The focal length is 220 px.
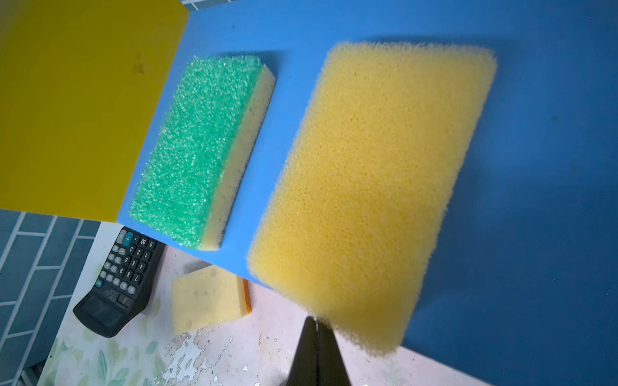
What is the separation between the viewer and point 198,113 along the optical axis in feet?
0.494

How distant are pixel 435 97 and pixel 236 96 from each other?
0.361 ft

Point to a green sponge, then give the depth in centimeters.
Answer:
(200, 150), 14.2 centimeters

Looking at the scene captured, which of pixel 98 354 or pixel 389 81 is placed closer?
pixel 389 81

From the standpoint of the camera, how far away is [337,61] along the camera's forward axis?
10.8 cm

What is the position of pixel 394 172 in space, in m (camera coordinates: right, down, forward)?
(0.033, -0.007, 0.084)

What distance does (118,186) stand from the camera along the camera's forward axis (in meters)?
0.192

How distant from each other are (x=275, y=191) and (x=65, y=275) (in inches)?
24.87

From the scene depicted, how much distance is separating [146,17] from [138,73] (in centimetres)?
4.4

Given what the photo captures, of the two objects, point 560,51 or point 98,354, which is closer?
point 560,51

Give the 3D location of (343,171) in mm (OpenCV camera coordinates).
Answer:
(15, -8, 93)

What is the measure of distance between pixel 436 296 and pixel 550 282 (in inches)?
1.52

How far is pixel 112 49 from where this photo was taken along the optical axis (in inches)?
7.00

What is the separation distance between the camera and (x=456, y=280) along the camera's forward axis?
88 mm

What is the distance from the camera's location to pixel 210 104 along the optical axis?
14.7cm

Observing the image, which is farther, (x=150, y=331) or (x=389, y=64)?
(x=150, y=331)

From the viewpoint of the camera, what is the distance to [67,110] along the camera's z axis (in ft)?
0.526

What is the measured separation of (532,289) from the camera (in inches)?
3.08

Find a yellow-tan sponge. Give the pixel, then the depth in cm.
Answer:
[368,186], 8.7 cm
